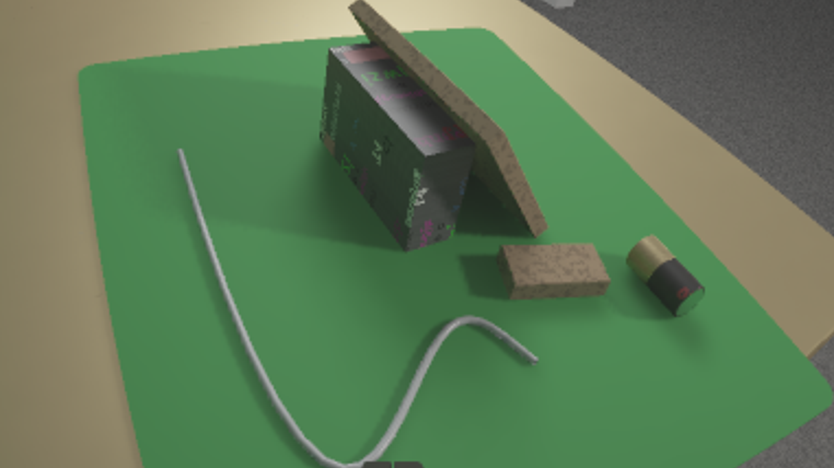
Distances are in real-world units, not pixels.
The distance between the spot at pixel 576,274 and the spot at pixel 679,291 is 65 mm.
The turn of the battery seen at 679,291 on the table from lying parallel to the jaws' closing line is 62 degrees.
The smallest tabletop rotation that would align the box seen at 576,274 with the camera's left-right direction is 10 degrees.
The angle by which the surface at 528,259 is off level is 0 degrees.
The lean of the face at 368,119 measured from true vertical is 0 degrees.
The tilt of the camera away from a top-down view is 48 degrees.
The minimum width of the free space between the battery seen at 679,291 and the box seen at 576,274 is 21 mm.
